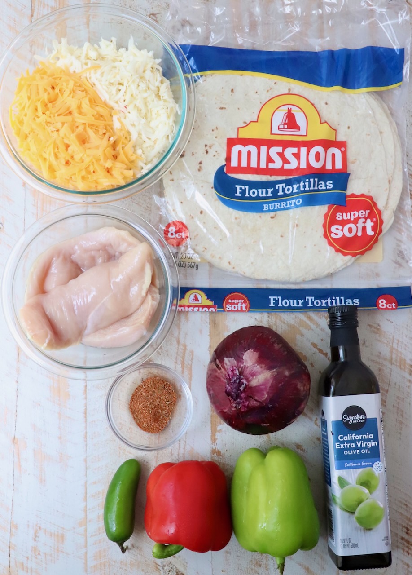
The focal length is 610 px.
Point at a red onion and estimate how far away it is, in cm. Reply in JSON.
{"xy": [256, 381], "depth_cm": 61.2}
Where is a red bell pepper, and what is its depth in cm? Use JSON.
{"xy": [186, 507], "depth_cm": 60.9}
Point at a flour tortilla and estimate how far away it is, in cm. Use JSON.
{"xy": [289, 227], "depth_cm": 67.3}
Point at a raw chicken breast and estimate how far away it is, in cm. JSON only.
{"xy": [89, 299], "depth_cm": 63.2}
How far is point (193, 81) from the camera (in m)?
0.672
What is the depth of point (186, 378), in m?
0.680
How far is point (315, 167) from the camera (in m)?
0.674
